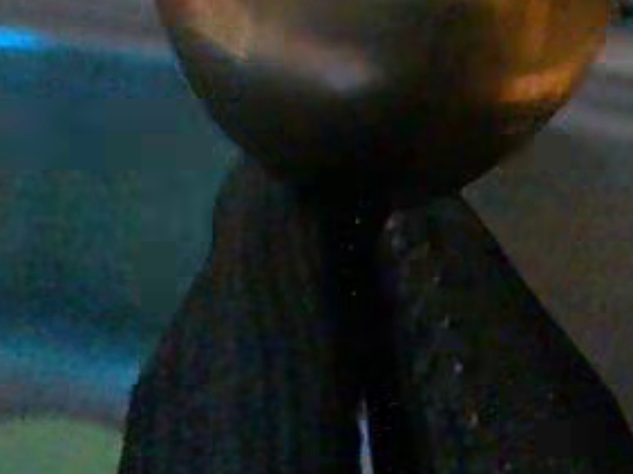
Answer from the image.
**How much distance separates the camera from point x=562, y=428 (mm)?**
65 mm

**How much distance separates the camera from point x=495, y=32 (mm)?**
77 mm

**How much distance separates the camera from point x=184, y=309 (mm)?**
74 mm

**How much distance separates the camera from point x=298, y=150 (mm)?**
82 mm

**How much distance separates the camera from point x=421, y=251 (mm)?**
77 mm

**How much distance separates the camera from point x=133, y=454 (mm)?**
65 mm

